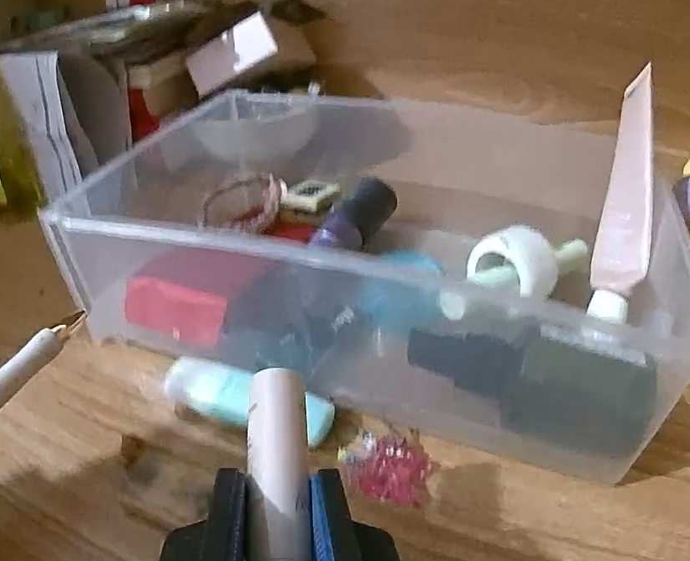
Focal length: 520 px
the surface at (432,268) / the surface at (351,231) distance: 5.0 centimeters.
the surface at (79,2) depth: 42.8 centimeters.
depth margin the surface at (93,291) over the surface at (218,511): 12.7 centimeters.
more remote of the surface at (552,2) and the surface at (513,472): The surface at (552,2).
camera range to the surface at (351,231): 27.1 centimeters.
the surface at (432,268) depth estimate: 24.5 centimeters.
